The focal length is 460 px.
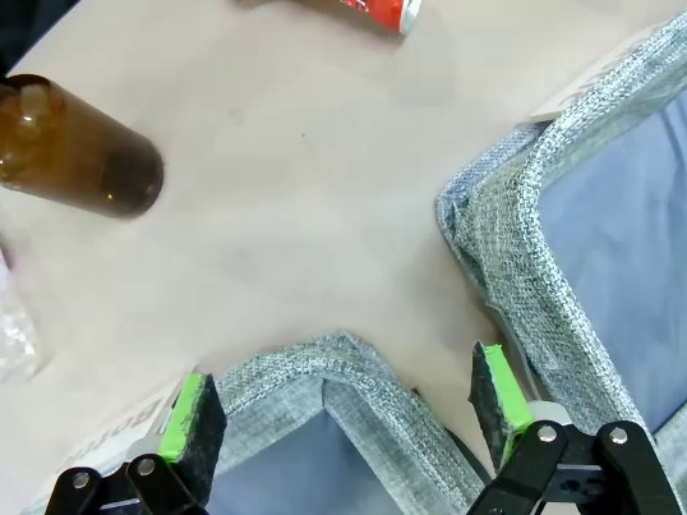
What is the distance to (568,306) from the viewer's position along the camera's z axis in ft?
0.417

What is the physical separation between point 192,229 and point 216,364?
81 millimetres

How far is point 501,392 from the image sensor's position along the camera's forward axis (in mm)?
112

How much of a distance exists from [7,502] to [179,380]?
0.221m

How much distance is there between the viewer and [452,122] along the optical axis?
25.2cm

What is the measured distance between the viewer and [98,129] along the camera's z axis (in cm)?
20.1

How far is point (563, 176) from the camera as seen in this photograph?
0.236 meters

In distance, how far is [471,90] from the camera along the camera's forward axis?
0.827 feet

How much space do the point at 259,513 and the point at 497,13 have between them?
1.108 ft

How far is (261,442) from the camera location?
0.245 m

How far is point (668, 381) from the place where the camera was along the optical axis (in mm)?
219

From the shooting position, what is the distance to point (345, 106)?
10.24 inches

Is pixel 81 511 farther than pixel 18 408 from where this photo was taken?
No

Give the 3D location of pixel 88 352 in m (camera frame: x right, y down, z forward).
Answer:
(-0.167, 0.063, 0.269)

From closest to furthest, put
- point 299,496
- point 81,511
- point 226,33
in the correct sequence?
point 81,511
point 299,496
point 226,33

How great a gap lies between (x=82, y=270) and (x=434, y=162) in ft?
0.764

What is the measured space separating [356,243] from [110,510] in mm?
191

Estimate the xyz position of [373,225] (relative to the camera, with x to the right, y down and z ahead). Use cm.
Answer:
(1.7, -1.7, 25.4)

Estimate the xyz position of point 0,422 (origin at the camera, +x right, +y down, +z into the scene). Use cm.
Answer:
(-26.6, 13.2, 27.6)

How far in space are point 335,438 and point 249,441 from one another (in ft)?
0.160

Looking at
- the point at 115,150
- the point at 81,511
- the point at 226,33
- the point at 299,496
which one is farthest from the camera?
the point at 226,33

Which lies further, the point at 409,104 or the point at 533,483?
the point at 409,104

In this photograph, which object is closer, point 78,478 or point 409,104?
point 78,478
